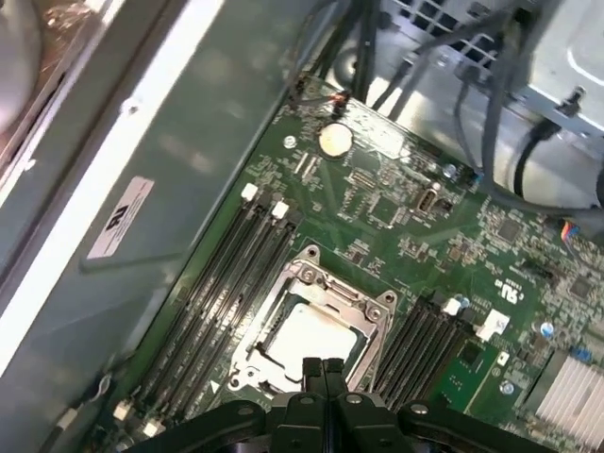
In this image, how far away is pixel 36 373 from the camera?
12.7 centimetres

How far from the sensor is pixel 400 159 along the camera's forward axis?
0.232 metres

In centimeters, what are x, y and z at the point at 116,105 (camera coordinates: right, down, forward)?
(-4.1, -2.8, 8.2)

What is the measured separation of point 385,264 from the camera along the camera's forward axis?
0.232m

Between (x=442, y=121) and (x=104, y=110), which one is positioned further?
(x=442, y=121)

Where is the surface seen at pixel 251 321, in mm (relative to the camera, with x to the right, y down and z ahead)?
(-30, 55, 230)

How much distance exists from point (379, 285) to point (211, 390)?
0.401 feet

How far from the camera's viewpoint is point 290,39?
7.06 inches

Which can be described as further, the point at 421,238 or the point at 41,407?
the point at 421,238

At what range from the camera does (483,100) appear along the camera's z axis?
0.810ft

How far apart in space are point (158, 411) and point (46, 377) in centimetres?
10.1

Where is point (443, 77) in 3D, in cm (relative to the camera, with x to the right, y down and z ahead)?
(9.5, -10.1, 24.6)

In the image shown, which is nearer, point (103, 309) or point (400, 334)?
point (103, 309)

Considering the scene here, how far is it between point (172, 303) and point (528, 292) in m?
0.221

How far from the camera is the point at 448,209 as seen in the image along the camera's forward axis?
0.227 meters

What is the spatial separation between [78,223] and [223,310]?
0.509ft

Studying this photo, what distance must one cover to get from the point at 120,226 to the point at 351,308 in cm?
14.5

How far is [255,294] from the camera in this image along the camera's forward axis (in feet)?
0.754

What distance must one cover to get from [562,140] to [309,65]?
0.176 metres

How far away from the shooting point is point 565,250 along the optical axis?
0.233 metres

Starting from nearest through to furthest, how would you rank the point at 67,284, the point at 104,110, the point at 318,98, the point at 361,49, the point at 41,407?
the point at 104,110
the point at 67,284
the point at 41,407
the point at 318,98
the point at 361,49

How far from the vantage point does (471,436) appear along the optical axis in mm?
95

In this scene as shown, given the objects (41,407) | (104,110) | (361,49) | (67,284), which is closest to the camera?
(104,110)
